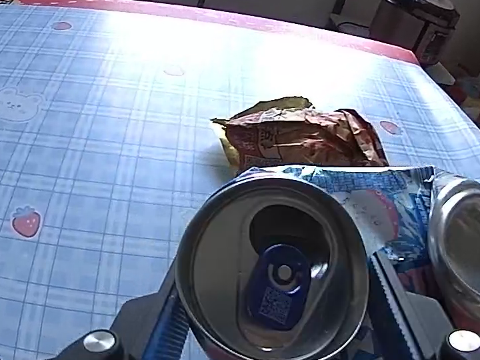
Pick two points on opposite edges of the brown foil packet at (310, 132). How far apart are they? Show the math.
Actual size ≈ 13.0 cm
Opposite edges: (219, 135), (374, 130)
Apparent size = √((374 - 219)² + (135 - 130)²) = 155 px
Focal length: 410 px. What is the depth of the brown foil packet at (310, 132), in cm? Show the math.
Distance from the camera = focal length · actual size / apparent size = 410 · 13.0 / 155 = 34.4 cm
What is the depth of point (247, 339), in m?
0.094
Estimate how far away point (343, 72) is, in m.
0.558
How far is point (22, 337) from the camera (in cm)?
21.3
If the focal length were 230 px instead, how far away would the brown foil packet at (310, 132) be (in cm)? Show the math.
Distance from the camera = focal length · actual size / apparent size = 230 · 13.0 / 155 = 19.3 cm
